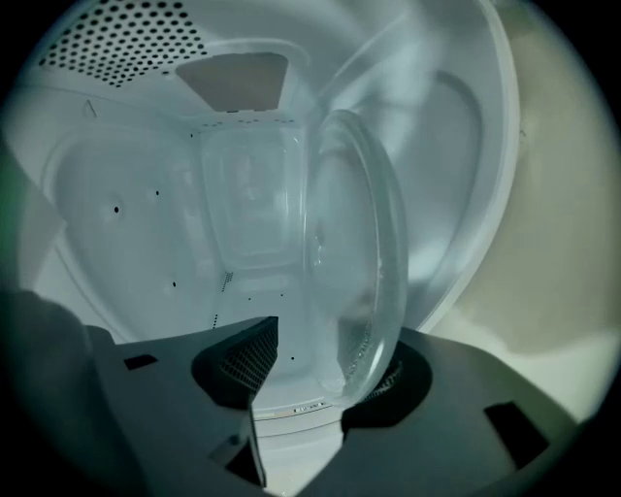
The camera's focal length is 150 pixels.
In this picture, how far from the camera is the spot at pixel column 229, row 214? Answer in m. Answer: 0.24
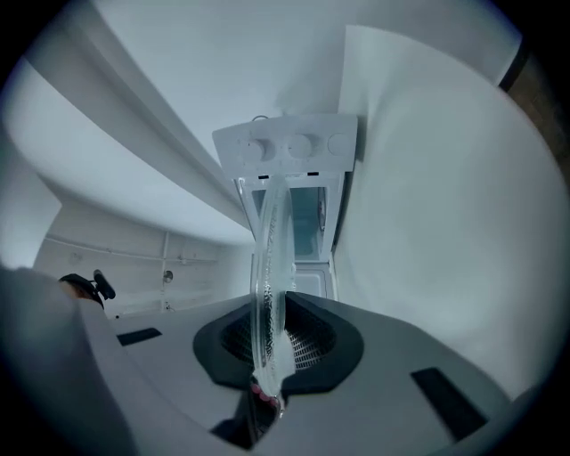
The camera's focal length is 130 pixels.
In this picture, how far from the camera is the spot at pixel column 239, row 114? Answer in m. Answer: 0.39
